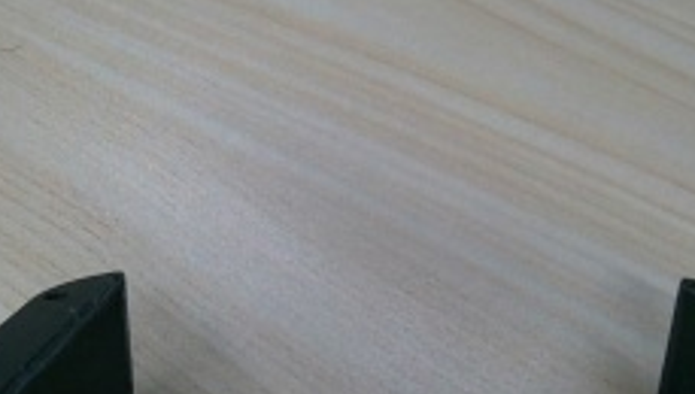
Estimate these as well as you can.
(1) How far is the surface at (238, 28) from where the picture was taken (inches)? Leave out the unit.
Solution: 5.8
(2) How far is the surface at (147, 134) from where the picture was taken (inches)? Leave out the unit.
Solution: 5.2
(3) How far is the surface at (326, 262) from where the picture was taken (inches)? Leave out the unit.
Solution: 4.6
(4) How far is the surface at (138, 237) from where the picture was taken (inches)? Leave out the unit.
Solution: 4.6
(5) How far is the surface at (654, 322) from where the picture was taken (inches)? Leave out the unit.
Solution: 4.3
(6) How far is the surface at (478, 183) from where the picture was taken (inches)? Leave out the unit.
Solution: 5.0
